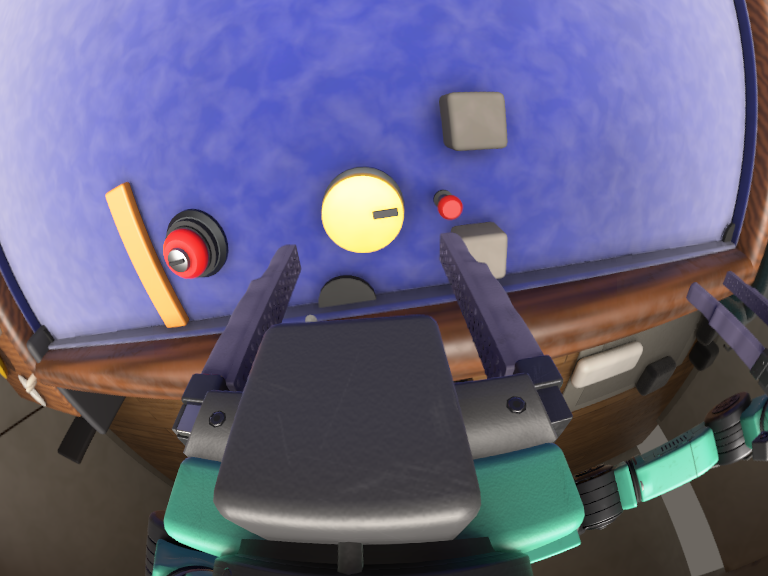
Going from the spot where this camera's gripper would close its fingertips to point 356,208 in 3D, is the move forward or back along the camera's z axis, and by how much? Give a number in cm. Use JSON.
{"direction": "forward", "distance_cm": 17.7}

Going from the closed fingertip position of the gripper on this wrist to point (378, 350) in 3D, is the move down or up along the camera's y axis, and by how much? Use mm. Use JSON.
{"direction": "down", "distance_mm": 30}

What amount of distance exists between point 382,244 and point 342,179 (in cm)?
9.6

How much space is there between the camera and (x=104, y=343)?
0.46 m

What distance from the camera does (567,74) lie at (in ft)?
0.93

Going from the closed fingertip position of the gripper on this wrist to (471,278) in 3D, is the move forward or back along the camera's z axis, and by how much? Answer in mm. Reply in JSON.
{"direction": "back", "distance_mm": 47}

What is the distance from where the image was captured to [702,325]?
1.65 meters

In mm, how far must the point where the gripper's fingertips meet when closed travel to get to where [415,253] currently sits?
271

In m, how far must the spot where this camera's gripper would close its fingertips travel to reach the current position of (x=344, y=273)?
0.28

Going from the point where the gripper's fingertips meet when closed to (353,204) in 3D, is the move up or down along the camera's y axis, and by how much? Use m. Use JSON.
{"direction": "up", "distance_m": 0.078}

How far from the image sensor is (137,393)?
427 millimetres

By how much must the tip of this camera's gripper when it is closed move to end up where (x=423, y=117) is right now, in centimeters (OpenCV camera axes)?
(5.8, -19.3, 16.1)

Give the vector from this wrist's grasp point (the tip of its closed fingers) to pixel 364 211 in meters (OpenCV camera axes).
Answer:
(-0.015, -0.071, 0.180)

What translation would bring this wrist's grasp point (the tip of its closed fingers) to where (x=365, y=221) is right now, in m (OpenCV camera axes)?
(-0.014, -0.060, 0.186)

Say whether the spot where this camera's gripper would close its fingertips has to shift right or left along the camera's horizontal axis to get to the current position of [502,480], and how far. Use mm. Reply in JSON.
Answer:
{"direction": "right", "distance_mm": 30}

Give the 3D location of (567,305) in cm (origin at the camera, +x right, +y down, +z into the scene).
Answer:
(27.1, 2.6, 38.1)

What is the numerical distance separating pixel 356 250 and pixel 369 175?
9.8 cm

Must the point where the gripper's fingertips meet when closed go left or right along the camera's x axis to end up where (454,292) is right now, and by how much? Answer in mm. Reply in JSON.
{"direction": "right", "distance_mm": 42}

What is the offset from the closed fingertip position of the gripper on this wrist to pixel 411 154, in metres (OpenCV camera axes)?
(0.044, -0.150, 0.187)

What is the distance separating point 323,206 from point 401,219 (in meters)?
0.10
